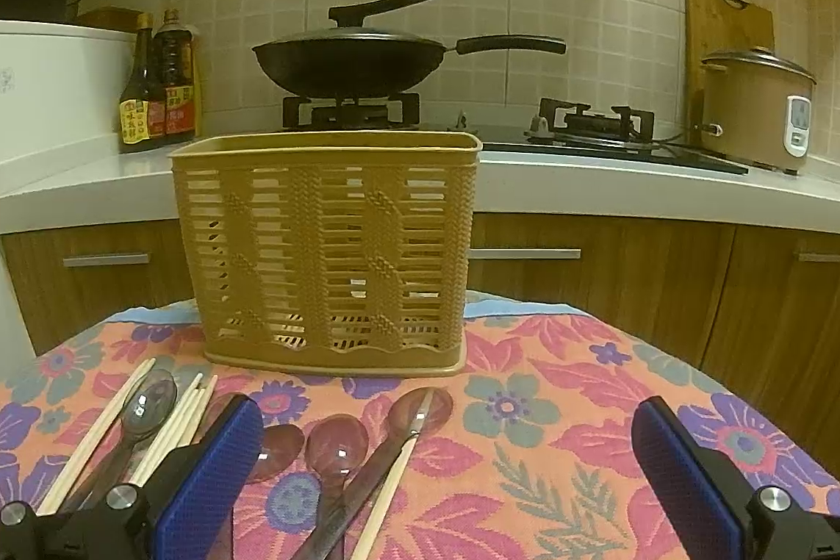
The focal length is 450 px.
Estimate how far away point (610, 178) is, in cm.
43.1
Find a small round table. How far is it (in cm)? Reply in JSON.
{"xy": [599, 536], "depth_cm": 17.5}
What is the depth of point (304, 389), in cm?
26.7
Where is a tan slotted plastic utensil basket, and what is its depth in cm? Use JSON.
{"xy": [326, 250], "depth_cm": 24.8}
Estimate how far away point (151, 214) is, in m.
0.40
